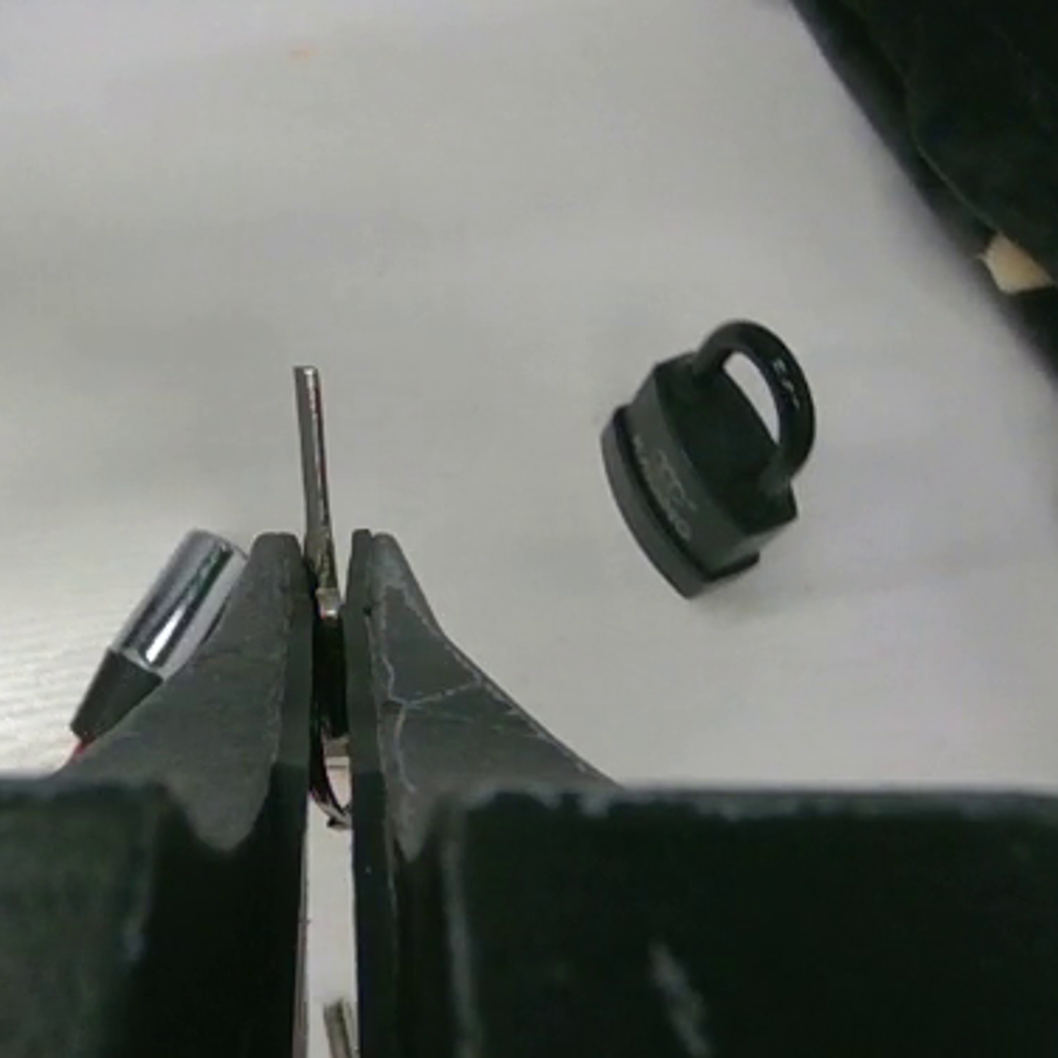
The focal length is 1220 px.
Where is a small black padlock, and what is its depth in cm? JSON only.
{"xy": [699, 465], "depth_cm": 31.2}
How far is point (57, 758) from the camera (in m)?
0.315
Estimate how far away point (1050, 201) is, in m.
0.346
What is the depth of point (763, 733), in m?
0.331
